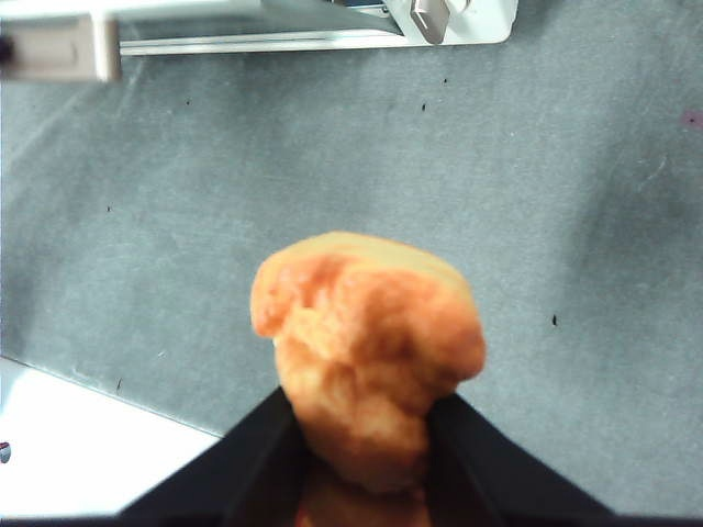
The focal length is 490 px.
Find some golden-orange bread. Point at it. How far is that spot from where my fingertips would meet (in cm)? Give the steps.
Where the fingertips would meet: at (364, 380), depth ≈ 12.3 cm
Golden-orange bread: at (367, 331), depth ≈ 8.7 cm
Forward = object depth - fingertip depth = 8.7 - 12.3 = -3.6 cm
Right of the fingertips ≈ 0.0 cm
Down from the fingertips ≈ -1.7 cm
Straight-line distance = √(forward² + right² + down²) = √((-3.6)² + 0.0² + (-1.7)²) = 4.0 cm
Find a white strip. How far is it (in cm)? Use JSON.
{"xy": [66, 451], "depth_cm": 43.3}
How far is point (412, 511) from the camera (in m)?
0.099
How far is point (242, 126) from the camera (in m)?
0.405
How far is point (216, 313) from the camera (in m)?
0.389
